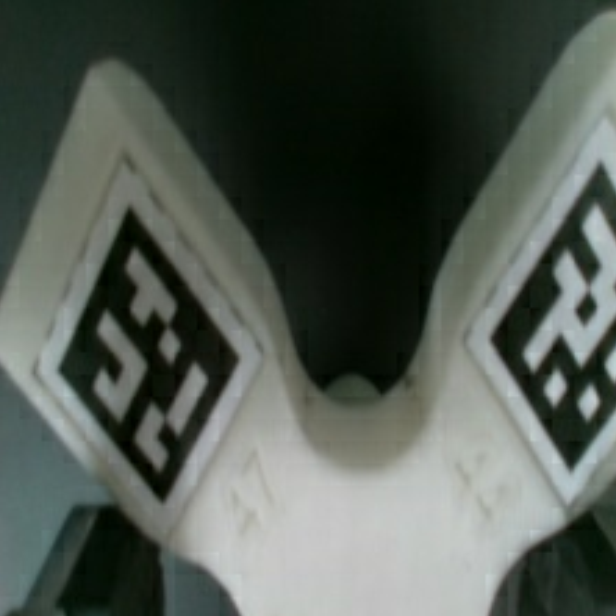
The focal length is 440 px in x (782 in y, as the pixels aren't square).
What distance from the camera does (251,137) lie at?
0.10 m

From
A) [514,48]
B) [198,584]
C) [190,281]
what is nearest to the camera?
[190,281]

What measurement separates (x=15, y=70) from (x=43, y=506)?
0.210 ft

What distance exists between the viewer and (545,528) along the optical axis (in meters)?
0.07

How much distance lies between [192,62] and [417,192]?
52 millimetres

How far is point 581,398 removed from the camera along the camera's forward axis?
0.07 m

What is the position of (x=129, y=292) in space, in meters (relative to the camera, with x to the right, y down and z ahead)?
(-0.025, -0.001, 0.062)

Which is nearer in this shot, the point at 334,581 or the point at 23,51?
the point at 334,581

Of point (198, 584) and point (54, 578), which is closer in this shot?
point (54, 578)

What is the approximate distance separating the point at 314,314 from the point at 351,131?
26 millimetres

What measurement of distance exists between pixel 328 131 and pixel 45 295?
5.8 cm

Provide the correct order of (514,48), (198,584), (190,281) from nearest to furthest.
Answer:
(190,281), (514,48), (198,584)

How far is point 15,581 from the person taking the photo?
125mm

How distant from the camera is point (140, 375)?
65 mm

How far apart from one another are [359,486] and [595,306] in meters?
0.04

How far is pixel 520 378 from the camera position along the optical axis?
2.59 inches

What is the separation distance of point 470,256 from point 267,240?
49 millimetres

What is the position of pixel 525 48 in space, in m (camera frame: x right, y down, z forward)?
(0.046, -0.031, 0.093)

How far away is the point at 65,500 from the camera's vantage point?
11.9 cm

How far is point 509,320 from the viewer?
0.210 ft

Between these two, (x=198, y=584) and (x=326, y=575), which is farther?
(x=198, y=584)

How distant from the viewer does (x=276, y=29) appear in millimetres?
93

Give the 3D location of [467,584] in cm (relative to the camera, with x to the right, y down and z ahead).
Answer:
(2.7, 2.6, 7.3)
